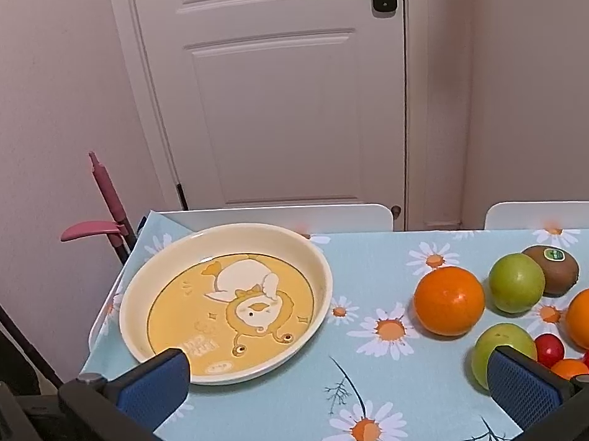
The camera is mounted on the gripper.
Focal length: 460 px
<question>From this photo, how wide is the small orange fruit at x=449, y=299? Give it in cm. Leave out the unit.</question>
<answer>6.2</answer>
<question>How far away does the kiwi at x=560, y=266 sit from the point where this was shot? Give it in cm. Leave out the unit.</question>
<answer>41.1</answer>
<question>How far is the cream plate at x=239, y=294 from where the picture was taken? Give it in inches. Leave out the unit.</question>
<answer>17.7</answer>
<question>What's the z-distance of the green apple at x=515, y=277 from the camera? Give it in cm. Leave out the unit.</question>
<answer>39.2</answer>
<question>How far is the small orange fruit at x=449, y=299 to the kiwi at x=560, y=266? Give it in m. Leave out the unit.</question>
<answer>0.128</answer>
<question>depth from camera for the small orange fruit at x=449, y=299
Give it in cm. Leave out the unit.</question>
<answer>37.9</answer>
